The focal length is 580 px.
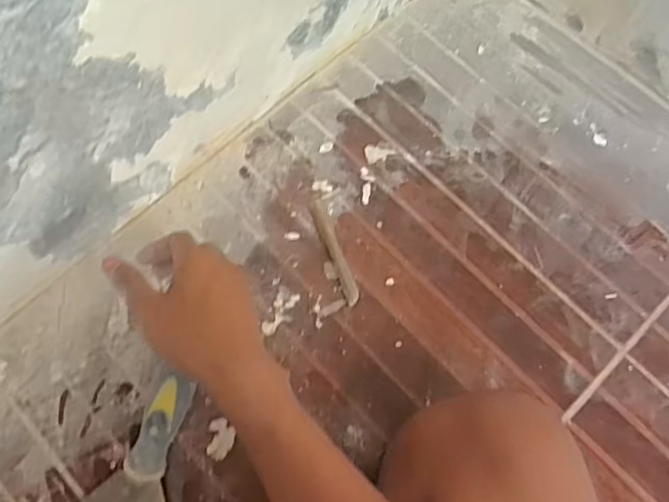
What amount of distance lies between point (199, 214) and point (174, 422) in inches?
7.32

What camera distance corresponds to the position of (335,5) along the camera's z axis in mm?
527

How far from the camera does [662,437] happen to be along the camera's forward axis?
480 millimetres

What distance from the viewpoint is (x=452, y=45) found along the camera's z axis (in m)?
0.618

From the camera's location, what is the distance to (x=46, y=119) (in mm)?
362

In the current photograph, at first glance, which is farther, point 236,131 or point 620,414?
point 236,131

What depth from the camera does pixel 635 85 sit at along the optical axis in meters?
0.609

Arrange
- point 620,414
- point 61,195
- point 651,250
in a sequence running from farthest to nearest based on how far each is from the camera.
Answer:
point 651,250
point 620,414
point 61,195

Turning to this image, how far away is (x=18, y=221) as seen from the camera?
41.0 centimetres

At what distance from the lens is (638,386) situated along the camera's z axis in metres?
0.498

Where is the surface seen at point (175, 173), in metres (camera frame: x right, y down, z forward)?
(-0.143, -0.070, 0.523)

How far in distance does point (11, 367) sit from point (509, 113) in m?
0.513

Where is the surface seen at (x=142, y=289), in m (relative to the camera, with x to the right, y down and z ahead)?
(-0.126, 0.025, 0.384)

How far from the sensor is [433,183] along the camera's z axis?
0.557 m

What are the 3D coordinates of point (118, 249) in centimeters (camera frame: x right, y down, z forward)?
(-19.2, -0.1, 52.0)

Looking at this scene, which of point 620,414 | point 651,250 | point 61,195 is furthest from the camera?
point 651,250

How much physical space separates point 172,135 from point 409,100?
0.245m

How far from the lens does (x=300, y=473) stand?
0.313 meters

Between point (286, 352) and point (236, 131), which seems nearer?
point (286, 352)

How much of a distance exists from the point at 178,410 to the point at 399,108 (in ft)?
1.160

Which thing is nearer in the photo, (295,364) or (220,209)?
(295,364)

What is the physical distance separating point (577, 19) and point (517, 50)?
0.071 metres
